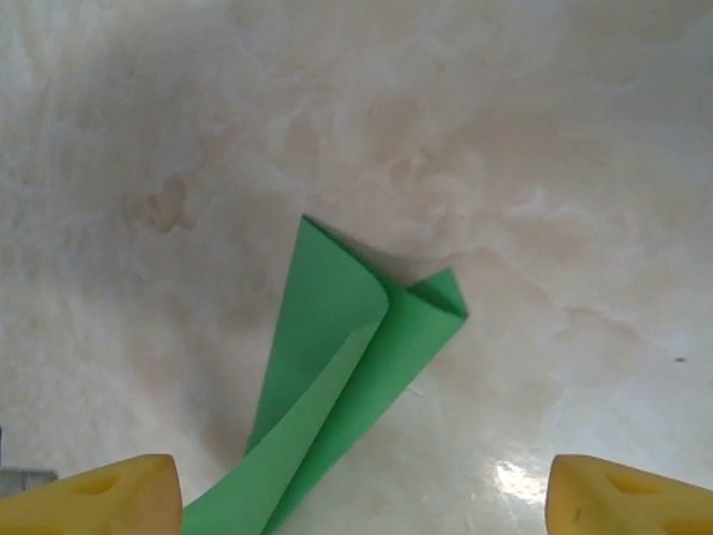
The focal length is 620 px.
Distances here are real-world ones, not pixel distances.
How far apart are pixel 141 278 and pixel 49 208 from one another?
146 millimetres

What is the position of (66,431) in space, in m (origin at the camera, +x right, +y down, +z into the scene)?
(-0.214, 0.120, 0.453)

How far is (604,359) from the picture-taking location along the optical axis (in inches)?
5.89

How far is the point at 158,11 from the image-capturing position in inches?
11.39

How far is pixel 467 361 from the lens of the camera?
7.08 inches

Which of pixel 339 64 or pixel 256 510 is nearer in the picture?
pixel 339 64

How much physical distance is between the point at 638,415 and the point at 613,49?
0.282 feet

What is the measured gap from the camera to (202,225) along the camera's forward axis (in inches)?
11.04

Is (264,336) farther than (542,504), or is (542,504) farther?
(264,336)

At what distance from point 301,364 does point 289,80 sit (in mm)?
107

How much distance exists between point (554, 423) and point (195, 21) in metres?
0.220

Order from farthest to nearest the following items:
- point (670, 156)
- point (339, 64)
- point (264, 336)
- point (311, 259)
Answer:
point (264, 336)
point (311, 259)
point (339, 64)
point (670, 156)

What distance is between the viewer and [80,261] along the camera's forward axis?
397 millimetres

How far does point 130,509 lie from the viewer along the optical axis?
76mm

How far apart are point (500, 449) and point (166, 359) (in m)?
0.204

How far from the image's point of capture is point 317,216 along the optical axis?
22.1cm

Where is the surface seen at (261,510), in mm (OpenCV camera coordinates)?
(-37, 95, 240)

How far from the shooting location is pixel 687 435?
13.7cm

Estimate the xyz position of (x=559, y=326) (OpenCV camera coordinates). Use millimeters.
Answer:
(52, 15, 157)

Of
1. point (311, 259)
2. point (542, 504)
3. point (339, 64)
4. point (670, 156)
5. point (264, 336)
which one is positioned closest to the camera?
point (670, 156)

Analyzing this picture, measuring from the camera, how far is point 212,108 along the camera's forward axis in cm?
26.4

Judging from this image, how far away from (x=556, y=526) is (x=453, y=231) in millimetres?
100

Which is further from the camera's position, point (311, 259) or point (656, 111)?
point (311, 259)
